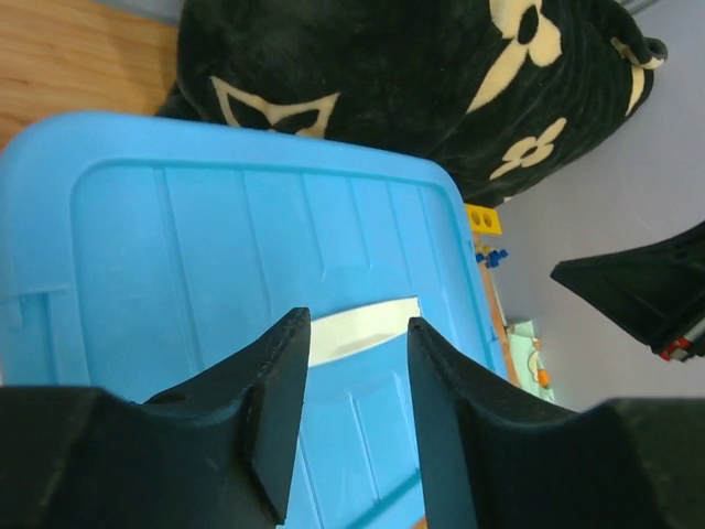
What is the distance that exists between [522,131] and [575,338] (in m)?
0.449

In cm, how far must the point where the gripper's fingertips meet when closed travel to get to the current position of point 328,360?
10.4

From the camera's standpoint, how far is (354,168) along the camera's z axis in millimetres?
296

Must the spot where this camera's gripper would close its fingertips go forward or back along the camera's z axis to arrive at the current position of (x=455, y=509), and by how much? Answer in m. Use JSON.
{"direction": "back", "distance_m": 0.075}

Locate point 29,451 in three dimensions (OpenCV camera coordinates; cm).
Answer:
(-2.4, 1.3, 3.1)

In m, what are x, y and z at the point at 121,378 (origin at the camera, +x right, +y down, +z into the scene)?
(-0.095, 0.044, 0.171)

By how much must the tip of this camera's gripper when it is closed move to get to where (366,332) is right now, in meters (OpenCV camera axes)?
(0.005, 0.022, 0.122)

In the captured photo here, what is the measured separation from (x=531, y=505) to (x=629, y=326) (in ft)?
1.028

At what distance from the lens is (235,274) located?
218mm

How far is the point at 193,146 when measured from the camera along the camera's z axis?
21.3 cm

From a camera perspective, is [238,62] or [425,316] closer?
[425,316]

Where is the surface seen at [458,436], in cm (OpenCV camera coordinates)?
(1.6, 2.7, 6.8)

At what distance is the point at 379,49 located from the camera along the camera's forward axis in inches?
13.45

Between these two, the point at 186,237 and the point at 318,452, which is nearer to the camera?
the point at 186,237

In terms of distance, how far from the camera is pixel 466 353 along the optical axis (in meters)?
0.344

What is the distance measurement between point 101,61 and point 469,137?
1.176ft

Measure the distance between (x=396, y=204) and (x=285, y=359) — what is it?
24.2 cm

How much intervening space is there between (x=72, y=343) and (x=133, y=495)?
0.148 m

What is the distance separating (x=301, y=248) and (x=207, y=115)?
224 millimetres

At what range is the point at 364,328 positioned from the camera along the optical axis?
27.0 cm

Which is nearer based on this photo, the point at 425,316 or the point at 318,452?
the point at 318,452

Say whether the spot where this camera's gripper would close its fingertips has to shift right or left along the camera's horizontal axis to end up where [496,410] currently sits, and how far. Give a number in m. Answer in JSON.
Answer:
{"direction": "right", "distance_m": 0.023}

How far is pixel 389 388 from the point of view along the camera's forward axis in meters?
0.274

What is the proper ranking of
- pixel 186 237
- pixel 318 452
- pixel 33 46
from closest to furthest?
1. pixel 186 237
2. pixel 318 452
3. pixel 33 46

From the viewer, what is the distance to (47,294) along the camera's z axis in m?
0.158

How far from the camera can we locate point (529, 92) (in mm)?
440

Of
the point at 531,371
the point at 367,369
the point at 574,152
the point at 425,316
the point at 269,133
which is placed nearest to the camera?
the point at 269,133
